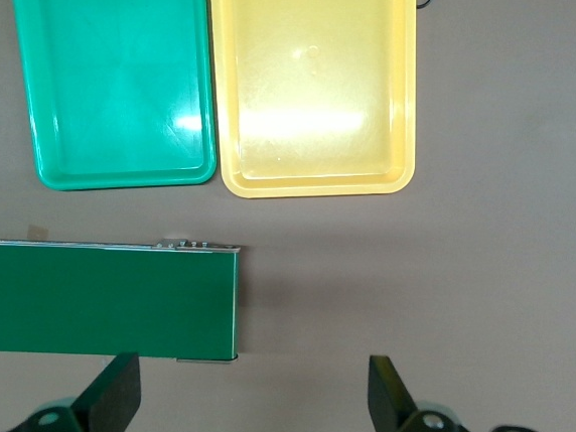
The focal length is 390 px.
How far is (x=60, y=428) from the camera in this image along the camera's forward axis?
10.0cm

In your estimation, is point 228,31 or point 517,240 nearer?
point 228,31

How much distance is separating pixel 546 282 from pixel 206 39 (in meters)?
0.604

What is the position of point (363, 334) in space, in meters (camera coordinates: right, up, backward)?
(0.114, -0.182, -0.593)

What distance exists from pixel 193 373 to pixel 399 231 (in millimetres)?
383

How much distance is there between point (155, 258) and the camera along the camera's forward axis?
50.5cm

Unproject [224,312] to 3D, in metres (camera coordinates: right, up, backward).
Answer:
(-0.086, -0.130, -0.518)

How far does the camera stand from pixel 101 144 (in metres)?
0.556

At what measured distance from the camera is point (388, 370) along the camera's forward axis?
132 millimetres

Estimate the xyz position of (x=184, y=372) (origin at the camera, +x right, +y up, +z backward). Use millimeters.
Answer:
(-161, -244, -600)

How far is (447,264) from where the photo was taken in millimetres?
579

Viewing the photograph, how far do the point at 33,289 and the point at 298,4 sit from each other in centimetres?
52.4

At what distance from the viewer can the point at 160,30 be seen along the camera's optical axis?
538mm

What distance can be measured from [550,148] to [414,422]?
58.8cm

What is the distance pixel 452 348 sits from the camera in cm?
59.6

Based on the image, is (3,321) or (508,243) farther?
(508,243)

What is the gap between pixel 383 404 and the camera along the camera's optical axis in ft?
0.410

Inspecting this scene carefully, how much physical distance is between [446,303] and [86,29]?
652 mm

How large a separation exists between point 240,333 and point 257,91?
14.14 inches

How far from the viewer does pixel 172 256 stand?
505 mm

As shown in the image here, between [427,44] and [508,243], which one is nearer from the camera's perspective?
[427,44]
